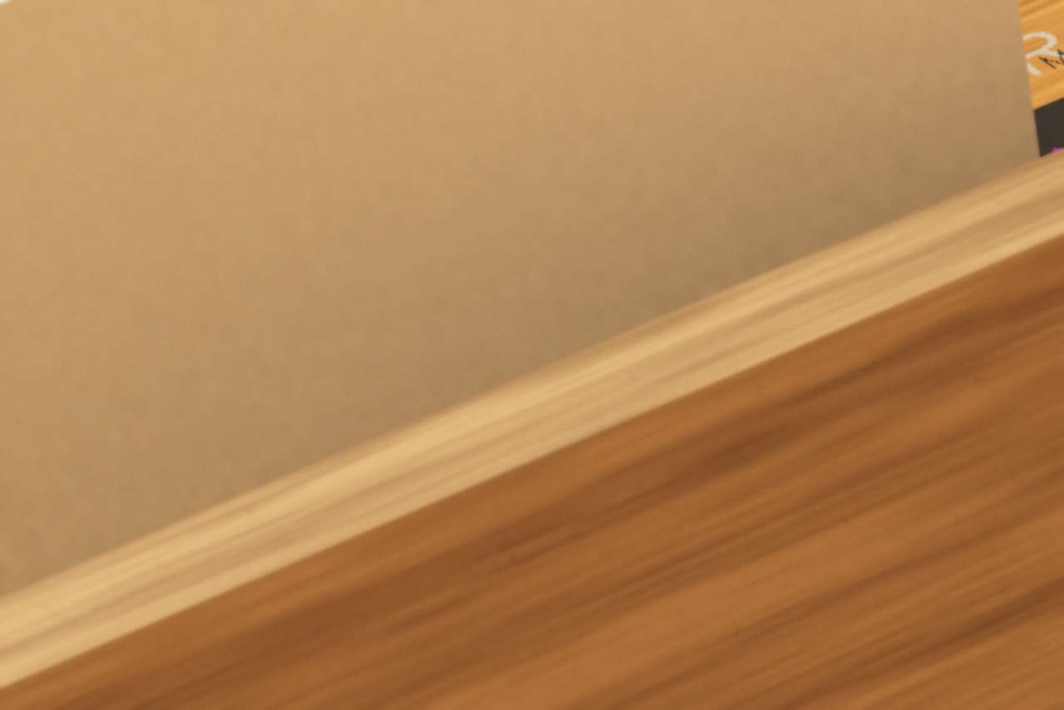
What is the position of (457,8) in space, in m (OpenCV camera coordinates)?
(-0.011, -0.053, 0.581)

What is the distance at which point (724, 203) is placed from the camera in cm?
60.1

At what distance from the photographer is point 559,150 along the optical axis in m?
0.59

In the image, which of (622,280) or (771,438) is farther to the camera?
(622,280)

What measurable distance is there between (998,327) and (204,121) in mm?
131

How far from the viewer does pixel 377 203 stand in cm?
59.8

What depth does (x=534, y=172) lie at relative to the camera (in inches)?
23.49

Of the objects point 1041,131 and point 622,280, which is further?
point 1041,131

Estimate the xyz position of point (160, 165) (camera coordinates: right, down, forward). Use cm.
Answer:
(-5.8, -3.0, 59.3)

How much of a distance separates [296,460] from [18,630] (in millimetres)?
122

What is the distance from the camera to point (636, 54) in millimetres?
586

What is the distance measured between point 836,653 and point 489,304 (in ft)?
0.30

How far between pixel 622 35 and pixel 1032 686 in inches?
4.65

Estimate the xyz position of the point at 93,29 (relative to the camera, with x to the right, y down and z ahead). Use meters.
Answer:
(-0.067, -0.050, 0.579)

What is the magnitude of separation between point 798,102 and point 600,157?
0.03 meters

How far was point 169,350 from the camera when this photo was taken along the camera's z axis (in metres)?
0.61

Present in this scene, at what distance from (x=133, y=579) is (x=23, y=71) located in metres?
0.11

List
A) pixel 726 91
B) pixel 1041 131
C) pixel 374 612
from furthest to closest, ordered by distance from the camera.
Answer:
1. pixel 1041 131
2. pixel 726 91
3. pixel 374 612

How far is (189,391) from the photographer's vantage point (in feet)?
2.02

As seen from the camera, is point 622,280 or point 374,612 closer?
point 374,612

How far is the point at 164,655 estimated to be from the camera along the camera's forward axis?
0.51 m

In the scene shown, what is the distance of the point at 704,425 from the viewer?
52.7 cm

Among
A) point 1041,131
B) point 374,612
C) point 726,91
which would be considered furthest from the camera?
point 1041,131
